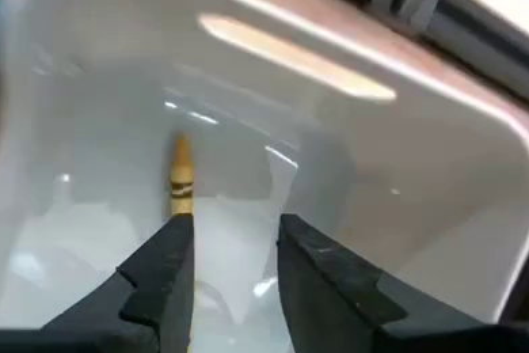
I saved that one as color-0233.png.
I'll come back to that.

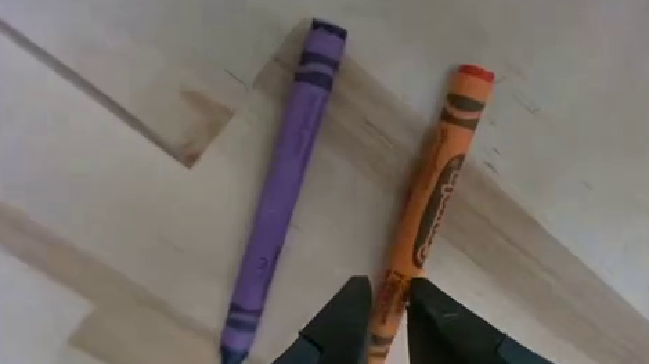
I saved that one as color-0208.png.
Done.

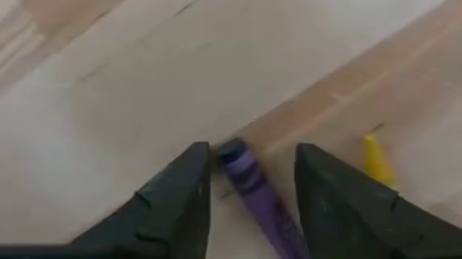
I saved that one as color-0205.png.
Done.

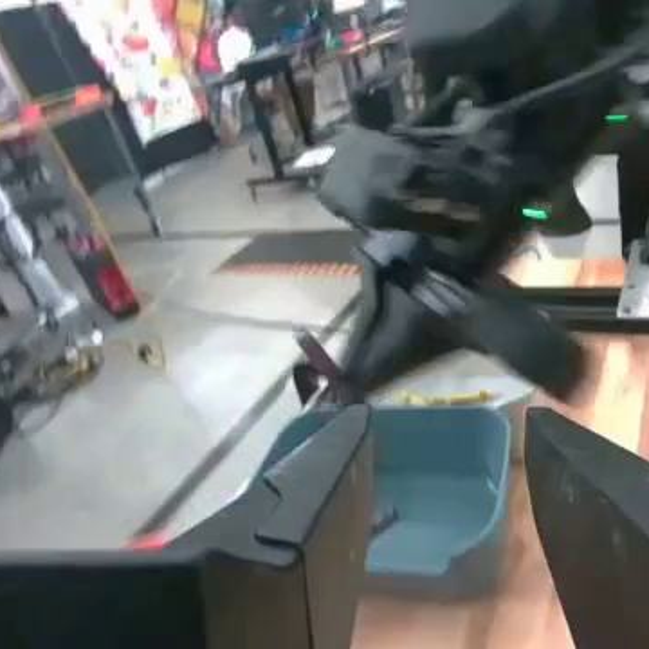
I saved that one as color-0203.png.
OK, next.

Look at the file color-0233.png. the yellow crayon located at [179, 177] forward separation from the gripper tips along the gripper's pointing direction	6.2cm
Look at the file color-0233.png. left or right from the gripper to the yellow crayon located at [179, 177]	Left
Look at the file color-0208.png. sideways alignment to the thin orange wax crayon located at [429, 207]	Right 0.7cm
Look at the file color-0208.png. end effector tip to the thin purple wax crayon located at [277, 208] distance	3.7cm
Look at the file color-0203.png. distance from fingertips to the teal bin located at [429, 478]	43.5cm
